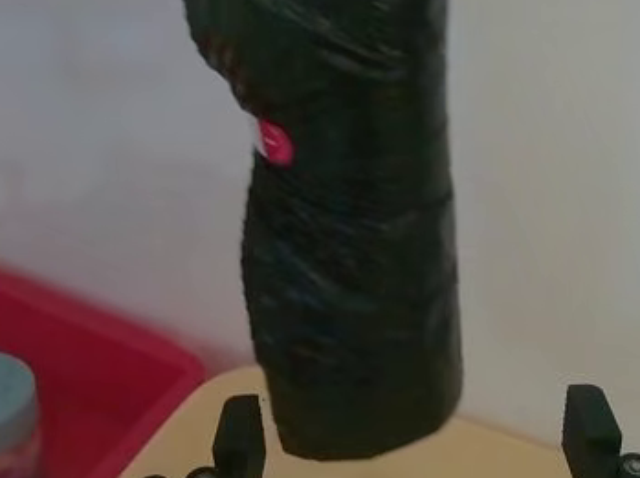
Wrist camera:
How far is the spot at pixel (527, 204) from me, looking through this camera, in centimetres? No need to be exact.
31 cm
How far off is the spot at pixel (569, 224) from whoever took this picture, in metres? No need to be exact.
0.30 m
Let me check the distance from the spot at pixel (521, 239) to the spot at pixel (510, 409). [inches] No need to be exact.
4 in
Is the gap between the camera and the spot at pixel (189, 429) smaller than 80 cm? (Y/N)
Y
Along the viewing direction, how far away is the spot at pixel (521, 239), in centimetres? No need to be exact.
31 cm
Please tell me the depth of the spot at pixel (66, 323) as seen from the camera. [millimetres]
403 mm
